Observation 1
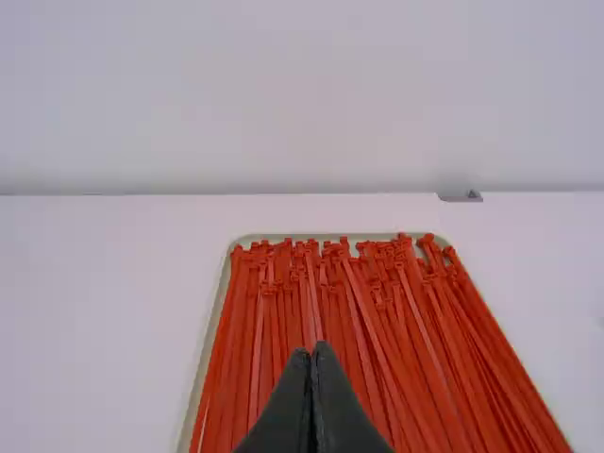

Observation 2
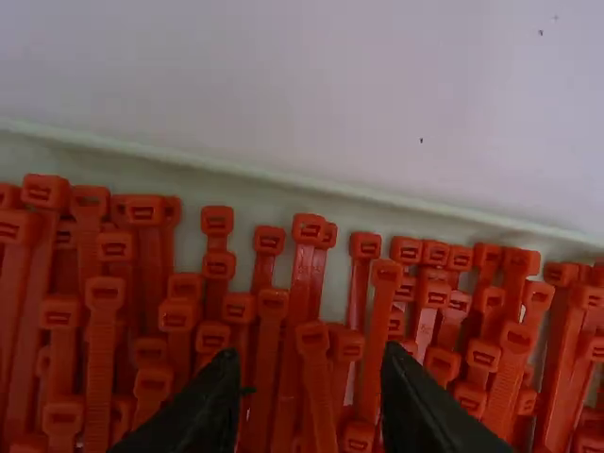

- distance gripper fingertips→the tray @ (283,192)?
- 5.0 centimeters in a straight line.
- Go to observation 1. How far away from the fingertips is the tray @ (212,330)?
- The gap is 26.1 centimeters.
